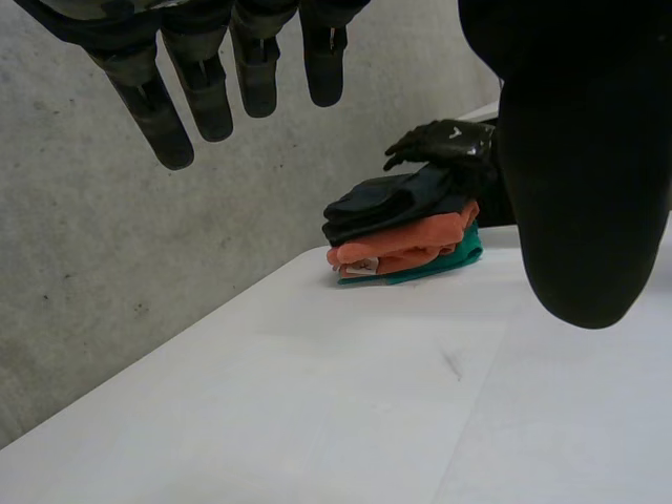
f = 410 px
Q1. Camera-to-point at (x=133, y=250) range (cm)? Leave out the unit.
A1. 67

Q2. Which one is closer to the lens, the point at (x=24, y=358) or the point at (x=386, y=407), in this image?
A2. point at (x=386, y=407)

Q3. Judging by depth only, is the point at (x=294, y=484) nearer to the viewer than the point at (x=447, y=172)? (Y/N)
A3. Y.

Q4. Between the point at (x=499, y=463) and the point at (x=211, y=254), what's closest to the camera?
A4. point at (x=499, y=463)

